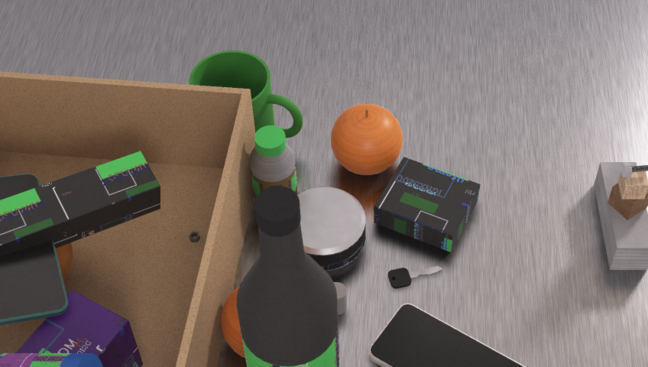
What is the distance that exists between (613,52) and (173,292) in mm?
585

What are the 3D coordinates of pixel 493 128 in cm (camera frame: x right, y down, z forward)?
(18.6, -6.1, 112.3)

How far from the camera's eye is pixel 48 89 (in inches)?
40.48

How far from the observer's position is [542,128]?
1121mm

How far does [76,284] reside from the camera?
1.002 meters

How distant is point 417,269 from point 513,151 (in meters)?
0.189

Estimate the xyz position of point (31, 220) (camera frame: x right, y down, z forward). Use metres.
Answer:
(-0.260, 0.033, 0.907)

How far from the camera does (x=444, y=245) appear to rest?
1.015 m

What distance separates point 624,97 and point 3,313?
70.2 cm

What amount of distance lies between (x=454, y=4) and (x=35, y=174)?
0.538 meters

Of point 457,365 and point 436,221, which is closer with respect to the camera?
point 457,365

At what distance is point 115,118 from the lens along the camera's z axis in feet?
3.449

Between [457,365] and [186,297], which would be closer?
[457,365]

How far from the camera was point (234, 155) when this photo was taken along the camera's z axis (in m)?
0.950

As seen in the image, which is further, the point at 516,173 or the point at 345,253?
the point at 516,173

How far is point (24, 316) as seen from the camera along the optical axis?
2.856ft

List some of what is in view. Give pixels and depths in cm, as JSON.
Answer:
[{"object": "bolt", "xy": [630, 170], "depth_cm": 95.4}, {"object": "bottle", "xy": [286, 293], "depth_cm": 72.6}]

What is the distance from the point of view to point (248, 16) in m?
1.250
